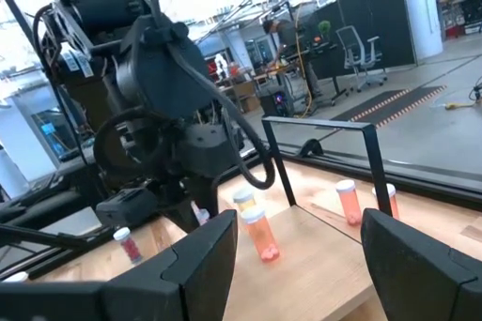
1. If a laser pointer's dot moved from the white cap seen at (253, 214) to the orange white-capped bottle seen at (345, 186) on a screen displaying this picture, would it travel left or right?
a: right
b: left
a: right
2. Starting at the white cap seen at (253, 214) in the picture, which horizontal direction leads away from the orange white-capped bottle seen at (345, 186), left or right?
a: left
b: right
a: left
